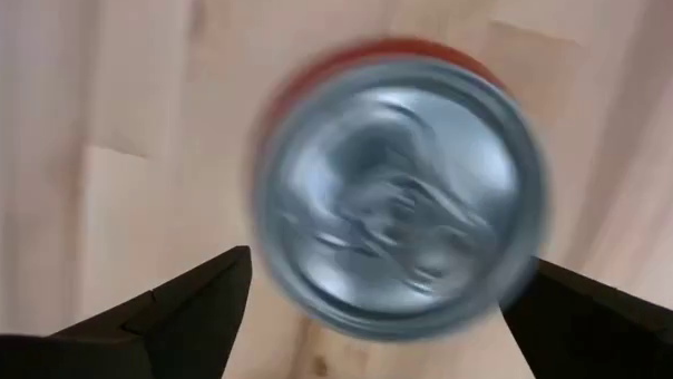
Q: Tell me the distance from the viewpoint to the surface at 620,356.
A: 2.4 in.
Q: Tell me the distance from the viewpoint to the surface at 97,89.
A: 6.9 in.
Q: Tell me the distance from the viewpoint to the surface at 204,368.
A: 3.0 in.
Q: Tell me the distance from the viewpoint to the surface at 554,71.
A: 6.7 in.
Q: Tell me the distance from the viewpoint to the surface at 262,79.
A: 6.8 in.
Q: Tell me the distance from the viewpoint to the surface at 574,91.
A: 6.7 in.
